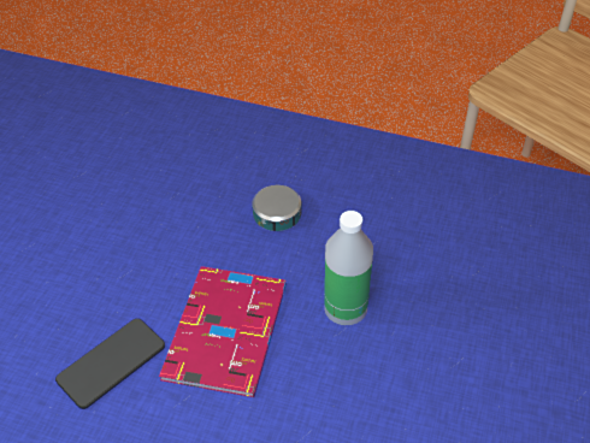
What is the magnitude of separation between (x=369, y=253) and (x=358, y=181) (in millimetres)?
334

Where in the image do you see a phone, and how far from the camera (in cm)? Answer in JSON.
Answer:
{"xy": [110, 362], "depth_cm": 111.4}

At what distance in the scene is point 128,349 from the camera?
1.129 meters

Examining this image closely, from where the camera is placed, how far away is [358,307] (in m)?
1.130

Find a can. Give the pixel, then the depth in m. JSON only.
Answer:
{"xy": [277, 207], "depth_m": 1.281}

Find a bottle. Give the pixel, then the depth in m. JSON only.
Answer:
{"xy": [348, 271], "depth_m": 1.057}

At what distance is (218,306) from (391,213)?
0.356 meters

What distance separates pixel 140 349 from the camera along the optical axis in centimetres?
112.9

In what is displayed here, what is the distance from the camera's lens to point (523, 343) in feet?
3.709

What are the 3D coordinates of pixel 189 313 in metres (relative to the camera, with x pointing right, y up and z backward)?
(-0.164, -0.144, -1.165)

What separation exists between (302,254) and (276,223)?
7.1cm

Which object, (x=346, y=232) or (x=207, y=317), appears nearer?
(x=346, y=232)

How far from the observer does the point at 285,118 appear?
148.7 cm

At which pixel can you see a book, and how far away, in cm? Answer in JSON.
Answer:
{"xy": [224, 332], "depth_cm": 114.0}

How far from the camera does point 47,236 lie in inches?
50.89

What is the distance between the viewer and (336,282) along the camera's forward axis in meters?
1.085

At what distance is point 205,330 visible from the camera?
45.04 inches

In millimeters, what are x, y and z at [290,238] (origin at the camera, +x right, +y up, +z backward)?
(-7, -30, -1279)

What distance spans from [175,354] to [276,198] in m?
0.333
